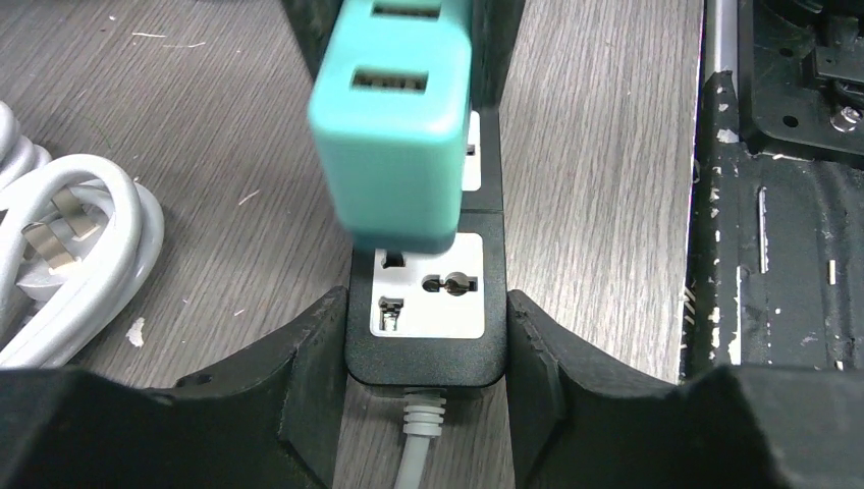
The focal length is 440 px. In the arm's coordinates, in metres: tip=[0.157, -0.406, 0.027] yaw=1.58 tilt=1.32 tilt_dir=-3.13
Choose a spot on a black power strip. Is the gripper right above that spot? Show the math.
Black power strip: pixel (426, 362)
Where the gripper would land: (424, 300)
Offset right in the image: about 0.002 m
Offset up in the image: about -0.024 m
Image right, in the arm's axes = (cos(yaw), sin(yaw)) = (cos(1.58), sin(1.58)) = (-0.009, 1.000)
Image up, in the arm's axes = (-sin(yaw), cos(yaw)) = (-1.000, -0.009)
Move = offset right * image right + offset up * image up = 0.002 * (-0.009, 1.000) + (-0.024) * (-1.000, -0.009) = (0.024, 0.002) m
Goal = tip + move = (0.157, -0.406) + (0.024, 0.002) = (0.181, -0.404) m
Length of the move = sqrt(0.024^2 + 0.002^2) = 0.024 m
Lined up (within 0.02 m)? 0.024 >= 0.02, so no
